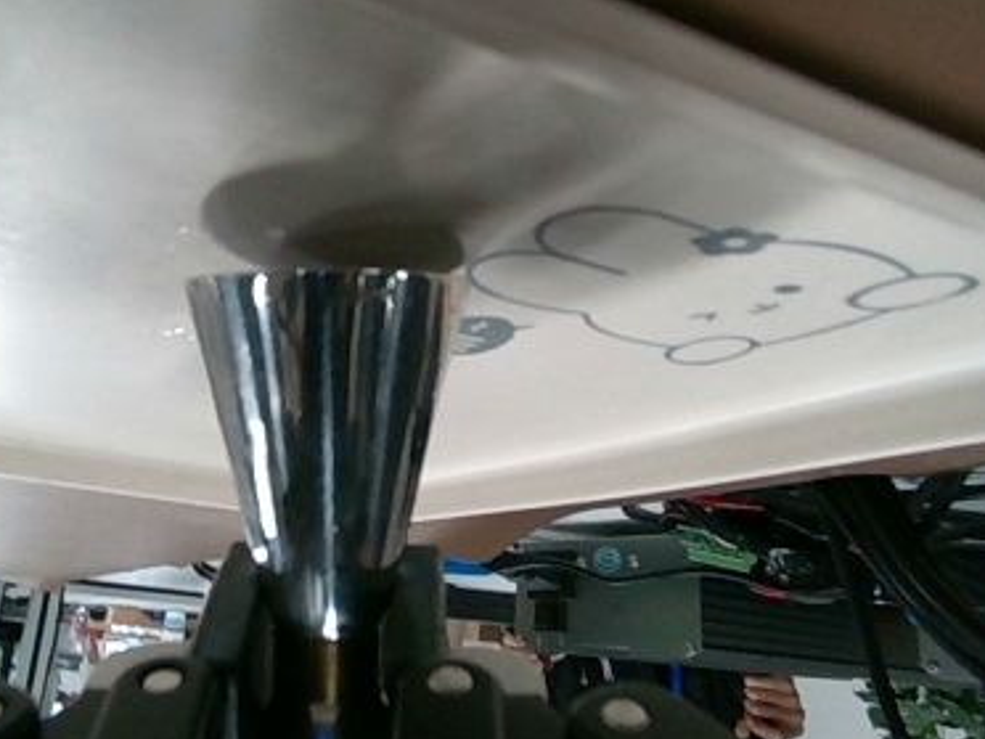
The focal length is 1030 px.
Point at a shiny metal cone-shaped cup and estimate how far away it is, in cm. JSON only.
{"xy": [324, 361], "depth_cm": 12.7}
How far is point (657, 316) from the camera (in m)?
0.17
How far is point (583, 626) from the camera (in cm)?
50.3
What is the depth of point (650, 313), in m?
0.17
